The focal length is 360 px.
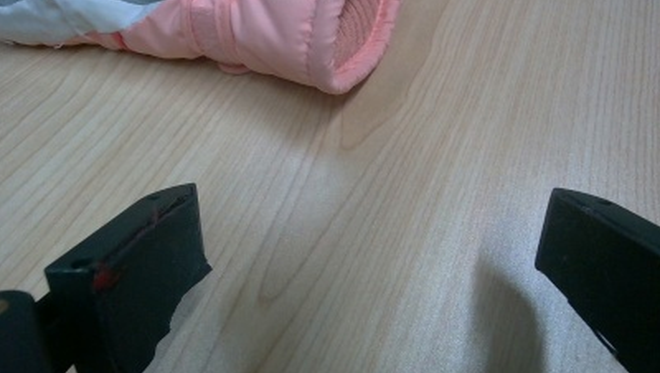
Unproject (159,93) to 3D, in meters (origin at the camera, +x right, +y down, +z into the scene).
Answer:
(-0.071, -0.039, 0.150)

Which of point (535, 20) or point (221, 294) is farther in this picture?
point (535, 20)

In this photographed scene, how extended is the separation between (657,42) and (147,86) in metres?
0.215

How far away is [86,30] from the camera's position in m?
0.151

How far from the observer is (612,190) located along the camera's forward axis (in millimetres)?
114

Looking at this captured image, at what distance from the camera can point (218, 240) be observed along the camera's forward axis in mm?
114

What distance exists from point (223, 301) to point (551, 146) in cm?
12.1

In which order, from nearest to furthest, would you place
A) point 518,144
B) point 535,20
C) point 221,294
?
point 221,294 → point 518,144 → point 535,20

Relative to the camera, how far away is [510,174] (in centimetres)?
12.0

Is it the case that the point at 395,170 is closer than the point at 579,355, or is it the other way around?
the point at 579,355

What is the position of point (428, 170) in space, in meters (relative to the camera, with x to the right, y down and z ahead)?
(0.034, -0.005, 0.123)

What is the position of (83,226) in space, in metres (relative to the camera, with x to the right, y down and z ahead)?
(-0.082, 0.014, 0.120)

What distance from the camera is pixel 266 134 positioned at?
13.5cm

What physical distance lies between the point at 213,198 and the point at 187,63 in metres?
0.073

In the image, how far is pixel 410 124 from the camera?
0.436 ft

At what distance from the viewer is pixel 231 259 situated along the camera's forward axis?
0.364ft

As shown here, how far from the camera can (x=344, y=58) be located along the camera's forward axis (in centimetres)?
13.1

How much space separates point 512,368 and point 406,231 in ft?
0.149

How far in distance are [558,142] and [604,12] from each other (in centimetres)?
8.3

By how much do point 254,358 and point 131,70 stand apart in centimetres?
13.4

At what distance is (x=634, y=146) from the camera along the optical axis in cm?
12.2

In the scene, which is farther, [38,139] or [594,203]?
[38,139]

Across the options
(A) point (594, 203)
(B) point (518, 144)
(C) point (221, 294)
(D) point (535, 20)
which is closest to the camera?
(A) point (594, 203)
